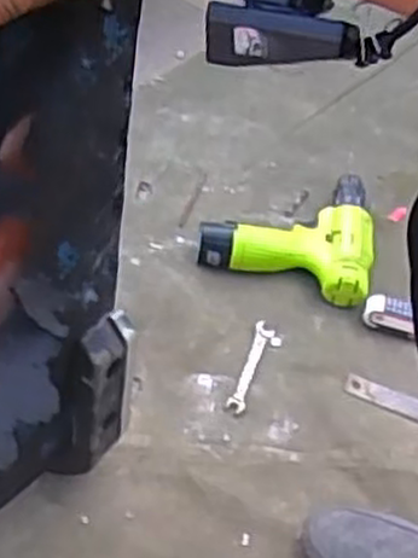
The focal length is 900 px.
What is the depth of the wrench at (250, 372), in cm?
90.2
